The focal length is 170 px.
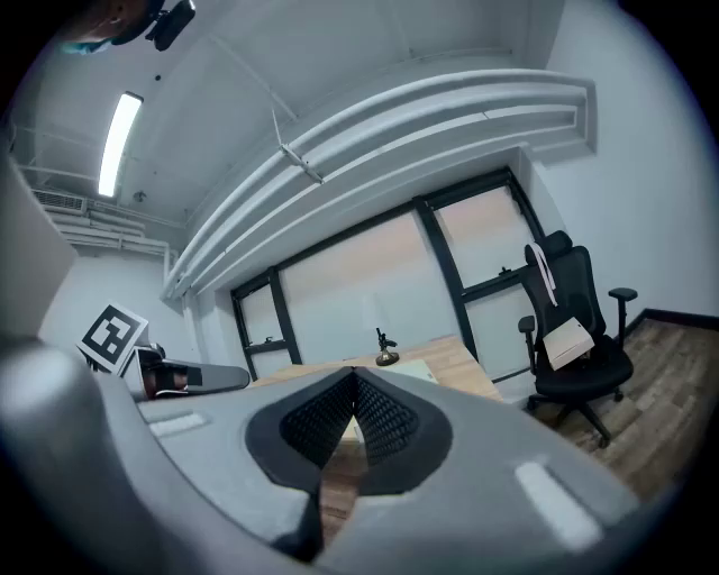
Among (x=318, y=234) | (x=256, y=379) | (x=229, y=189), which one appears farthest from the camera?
(x=256, y=379)

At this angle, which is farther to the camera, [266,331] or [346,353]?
[266,331]

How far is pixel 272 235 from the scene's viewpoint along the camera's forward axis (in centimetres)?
147.4

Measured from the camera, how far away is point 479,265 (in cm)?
113.4

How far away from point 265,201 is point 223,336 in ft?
6.180

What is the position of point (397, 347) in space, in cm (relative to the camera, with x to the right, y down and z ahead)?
(32.7, 52.1, 136.1)

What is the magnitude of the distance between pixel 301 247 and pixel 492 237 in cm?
166.7

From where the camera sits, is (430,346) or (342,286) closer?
(430,346)

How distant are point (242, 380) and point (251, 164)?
225.2 centimetres

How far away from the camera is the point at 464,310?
112.6cm

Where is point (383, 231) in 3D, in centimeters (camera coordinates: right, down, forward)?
(21.9, -46.0, 141.5)

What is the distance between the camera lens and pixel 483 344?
3.623ft

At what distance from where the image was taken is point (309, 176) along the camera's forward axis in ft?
3.210

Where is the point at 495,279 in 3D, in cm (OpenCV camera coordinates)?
(102.2, -4.8, 106.2)

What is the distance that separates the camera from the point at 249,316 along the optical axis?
2.079 meters

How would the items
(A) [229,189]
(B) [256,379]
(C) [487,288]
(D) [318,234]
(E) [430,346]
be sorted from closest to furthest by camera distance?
(E) [430,346]
(C) [487,288]
(D) [318,234]
(A) [229,189]
(B) [256,379]

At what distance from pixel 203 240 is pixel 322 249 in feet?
3.576

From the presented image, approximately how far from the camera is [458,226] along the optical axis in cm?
118.2

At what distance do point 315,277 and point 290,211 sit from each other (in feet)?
2.188

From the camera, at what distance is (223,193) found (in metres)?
1.660

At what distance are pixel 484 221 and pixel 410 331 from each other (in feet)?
3.494

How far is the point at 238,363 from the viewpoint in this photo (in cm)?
193.5
